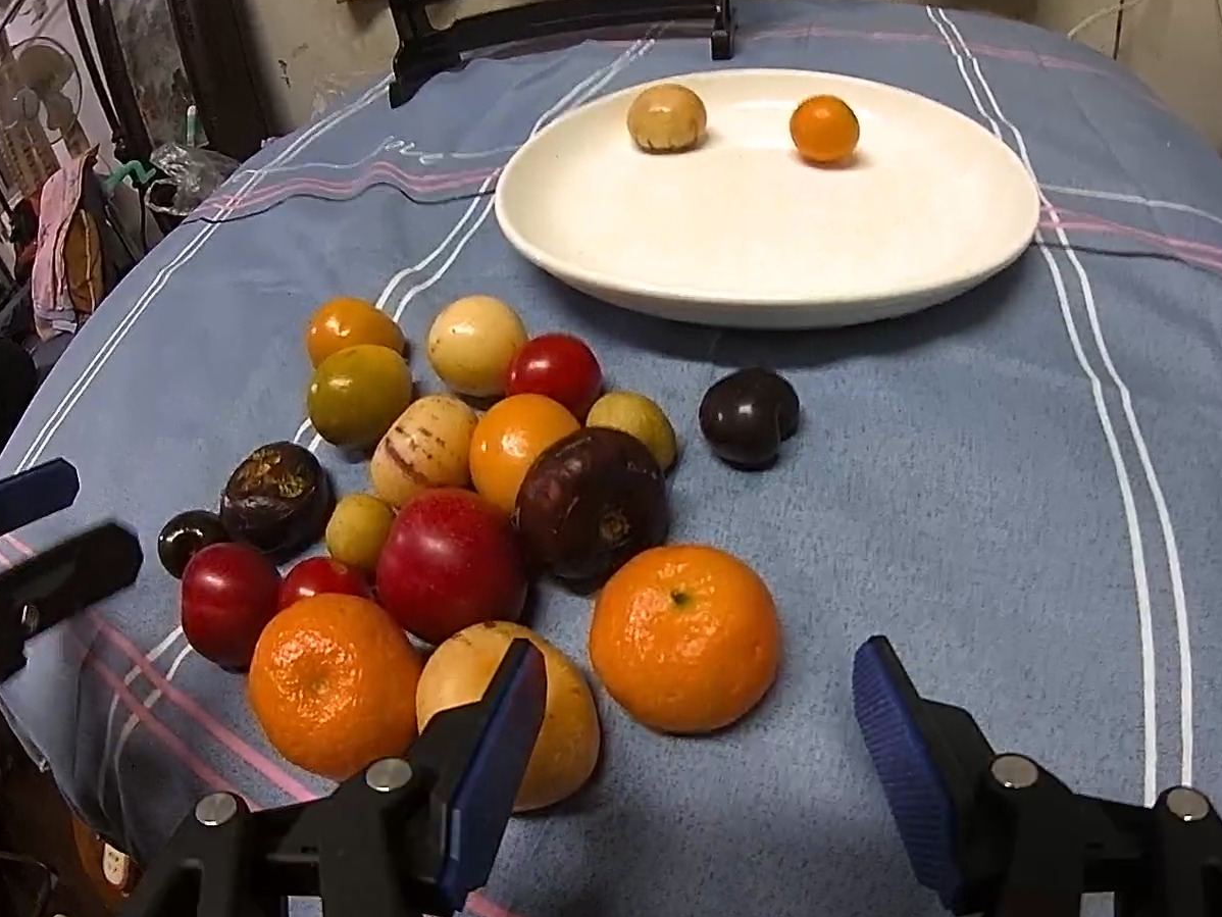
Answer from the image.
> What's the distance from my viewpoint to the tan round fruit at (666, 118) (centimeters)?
About 30.2 centimeters
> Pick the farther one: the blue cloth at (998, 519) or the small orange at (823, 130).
The small orange
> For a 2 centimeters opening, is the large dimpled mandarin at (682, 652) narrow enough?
No
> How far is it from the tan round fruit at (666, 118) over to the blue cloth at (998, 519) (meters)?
About 0.273 meters
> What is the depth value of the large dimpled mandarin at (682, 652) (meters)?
About 0.130 meters
